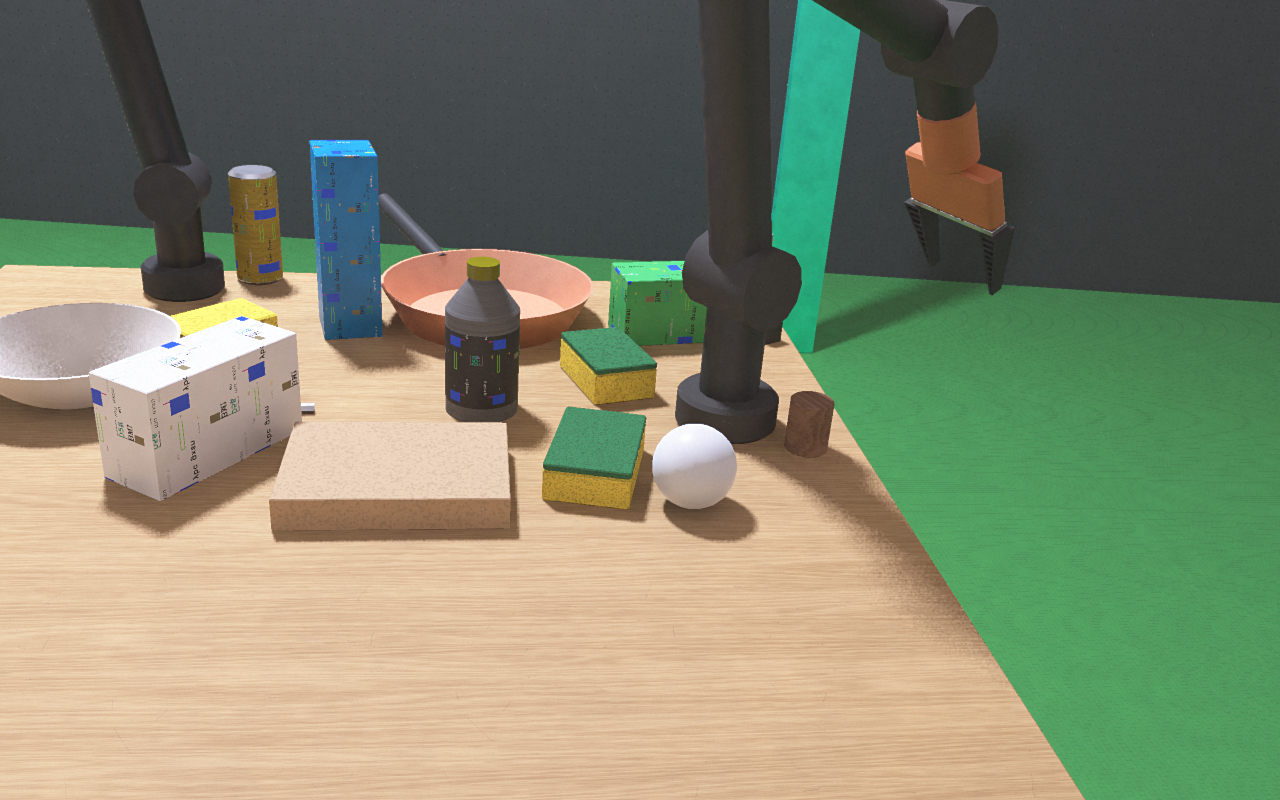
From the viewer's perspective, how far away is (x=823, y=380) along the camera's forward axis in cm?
348.7

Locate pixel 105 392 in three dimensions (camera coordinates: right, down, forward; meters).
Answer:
(-0.415, -0.006, 0.862)

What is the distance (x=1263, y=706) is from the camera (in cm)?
218.0

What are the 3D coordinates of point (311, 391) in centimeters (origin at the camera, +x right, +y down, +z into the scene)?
(-31.9, -0.8, 107.7)

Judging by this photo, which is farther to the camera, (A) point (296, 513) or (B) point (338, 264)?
(B) point (338, 264)

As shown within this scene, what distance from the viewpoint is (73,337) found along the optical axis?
1094 millimetres

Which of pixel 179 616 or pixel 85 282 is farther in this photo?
pixel 85 282

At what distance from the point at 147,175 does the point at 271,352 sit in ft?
1.301

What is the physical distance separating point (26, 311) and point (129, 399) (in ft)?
1.028

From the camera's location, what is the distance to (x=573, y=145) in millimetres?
4255

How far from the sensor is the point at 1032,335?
3992 mm

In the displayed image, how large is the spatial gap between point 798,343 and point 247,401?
286.5 centimetres

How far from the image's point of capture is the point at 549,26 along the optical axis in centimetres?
407.0

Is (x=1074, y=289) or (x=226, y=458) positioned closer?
(x=226, y=458)

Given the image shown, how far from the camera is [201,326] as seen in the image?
3.686 ft

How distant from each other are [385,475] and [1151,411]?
312.9 cm

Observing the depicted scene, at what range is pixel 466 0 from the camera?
158.65 inches
